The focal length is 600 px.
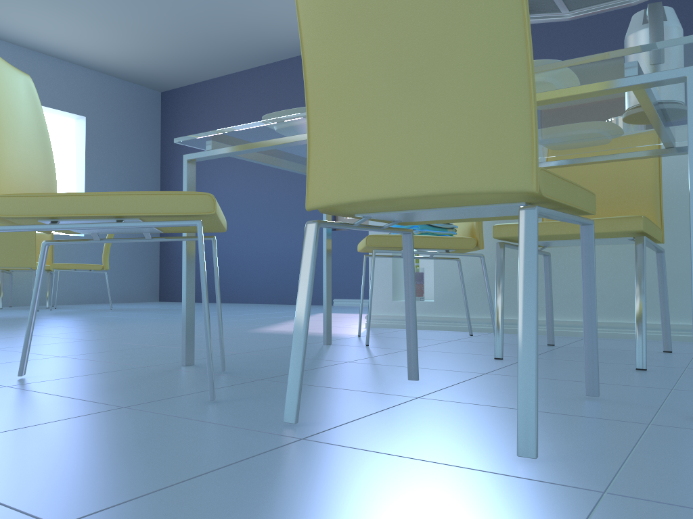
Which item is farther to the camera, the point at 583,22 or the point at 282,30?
the point at 282,30

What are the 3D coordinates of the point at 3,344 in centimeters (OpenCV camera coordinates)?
(-122, 30, 213)

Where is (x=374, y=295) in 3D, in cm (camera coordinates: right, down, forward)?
(14, 17, 290)

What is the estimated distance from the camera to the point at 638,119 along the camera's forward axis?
134 cm

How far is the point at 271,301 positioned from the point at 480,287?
3.78 m

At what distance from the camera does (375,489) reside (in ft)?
2.04

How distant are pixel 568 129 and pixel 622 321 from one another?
1.15 meters

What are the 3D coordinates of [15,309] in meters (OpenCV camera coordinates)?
(-2.74, 0.42, 4.97)

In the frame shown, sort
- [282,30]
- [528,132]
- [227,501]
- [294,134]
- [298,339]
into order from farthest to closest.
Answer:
[282,30], [294,134], [298,339], [528,132], [227,501]

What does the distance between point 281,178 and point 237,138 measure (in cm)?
464

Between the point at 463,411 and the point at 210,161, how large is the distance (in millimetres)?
6071

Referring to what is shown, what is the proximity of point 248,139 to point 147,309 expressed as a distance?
3861 mm

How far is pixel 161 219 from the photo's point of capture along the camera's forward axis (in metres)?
1.14

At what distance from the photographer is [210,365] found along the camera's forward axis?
1.07 m

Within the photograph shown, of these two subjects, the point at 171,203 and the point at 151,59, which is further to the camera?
the point at 151,59

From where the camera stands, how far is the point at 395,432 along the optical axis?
0.86 m

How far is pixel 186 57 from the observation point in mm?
6053

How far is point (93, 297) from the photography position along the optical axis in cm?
636

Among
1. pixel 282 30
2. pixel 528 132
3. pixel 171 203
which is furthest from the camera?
pixel 282 30

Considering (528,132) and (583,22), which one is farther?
(583,22)

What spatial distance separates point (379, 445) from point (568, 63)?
698mm

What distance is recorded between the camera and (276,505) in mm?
580

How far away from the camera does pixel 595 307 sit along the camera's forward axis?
109 cm
